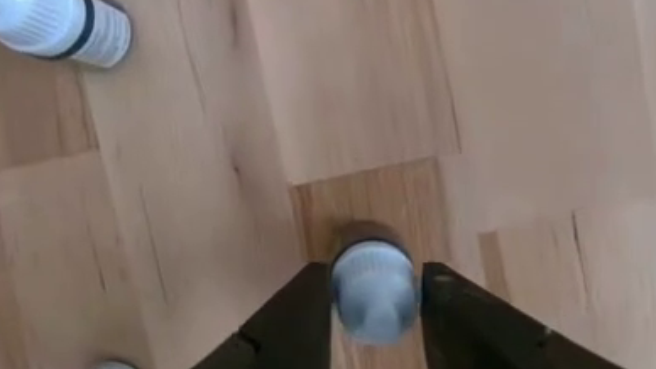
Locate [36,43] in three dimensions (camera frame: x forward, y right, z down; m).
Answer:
(0.102, -0.055, -0.026)

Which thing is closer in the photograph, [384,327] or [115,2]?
[384,327]

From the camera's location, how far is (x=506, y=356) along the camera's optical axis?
67 millimetres

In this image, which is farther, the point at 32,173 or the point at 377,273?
the point at 32,173

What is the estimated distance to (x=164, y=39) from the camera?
0.13 meters

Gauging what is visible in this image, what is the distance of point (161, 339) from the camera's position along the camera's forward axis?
0.14 metres

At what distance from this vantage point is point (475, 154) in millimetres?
136

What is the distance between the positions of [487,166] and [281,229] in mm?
53

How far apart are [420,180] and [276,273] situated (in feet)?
0.14

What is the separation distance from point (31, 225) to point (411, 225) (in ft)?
0.32

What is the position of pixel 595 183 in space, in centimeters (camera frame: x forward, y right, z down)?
(13.6, 6.6, 0.0)

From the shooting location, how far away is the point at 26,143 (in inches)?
5.37

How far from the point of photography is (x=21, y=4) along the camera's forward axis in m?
0.10

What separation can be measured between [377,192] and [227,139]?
0.130 ft

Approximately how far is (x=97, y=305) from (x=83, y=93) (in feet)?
0.18

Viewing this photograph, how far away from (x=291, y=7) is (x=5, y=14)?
6.3 cm

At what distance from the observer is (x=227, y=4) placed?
0.437ft

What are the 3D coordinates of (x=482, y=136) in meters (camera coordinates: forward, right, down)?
(0.135, 0.038, -0.012)

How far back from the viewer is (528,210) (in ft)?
0.45

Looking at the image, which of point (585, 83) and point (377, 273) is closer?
point (377, 273)

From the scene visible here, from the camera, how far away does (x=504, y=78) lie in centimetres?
13.4
